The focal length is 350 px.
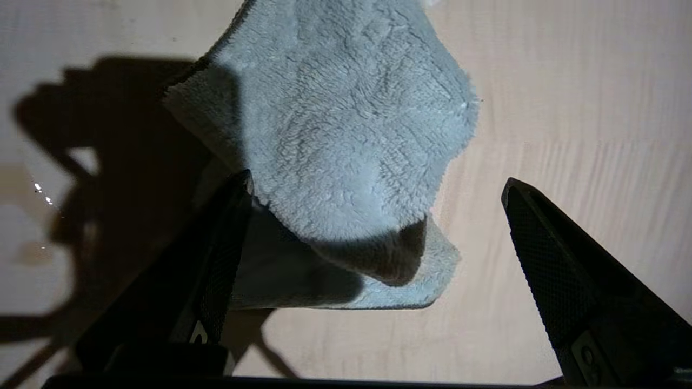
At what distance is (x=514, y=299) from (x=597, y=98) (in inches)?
6.52

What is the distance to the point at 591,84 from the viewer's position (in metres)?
0.258

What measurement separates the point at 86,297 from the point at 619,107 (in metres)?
0.371

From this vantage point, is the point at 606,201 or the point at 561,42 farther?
the point at 606,201

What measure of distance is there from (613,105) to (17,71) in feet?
1.186

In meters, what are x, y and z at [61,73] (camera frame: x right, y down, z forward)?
(-0.112, -0.049, 0.136)

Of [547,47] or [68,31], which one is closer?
[68,31]

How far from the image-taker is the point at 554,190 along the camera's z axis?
0.266 metres

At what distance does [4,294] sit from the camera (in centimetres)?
14.4

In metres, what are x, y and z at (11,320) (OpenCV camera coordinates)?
(-0.142, 0.051, 0.147)

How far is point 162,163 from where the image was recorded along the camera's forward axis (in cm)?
15.6

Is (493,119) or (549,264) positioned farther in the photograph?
(493,119)

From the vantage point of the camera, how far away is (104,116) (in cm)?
14.4

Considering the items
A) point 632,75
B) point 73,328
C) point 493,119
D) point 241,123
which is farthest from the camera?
point 632,75

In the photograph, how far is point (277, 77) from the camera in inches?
3.96

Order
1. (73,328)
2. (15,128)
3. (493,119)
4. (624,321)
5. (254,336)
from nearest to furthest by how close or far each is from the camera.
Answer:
(624,321) < (15,128) < (73,328) < (254,336) < (493,119)

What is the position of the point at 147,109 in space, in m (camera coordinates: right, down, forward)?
(-0.086, -0.038, 0.149)

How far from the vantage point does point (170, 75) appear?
150 mm

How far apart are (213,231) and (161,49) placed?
112 mm

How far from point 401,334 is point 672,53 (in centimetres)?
31.6

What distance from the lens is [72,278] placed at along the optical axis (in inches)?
5.99

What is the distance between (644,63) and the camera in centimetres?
27.8

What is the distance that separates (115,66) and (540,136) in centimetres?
25.4
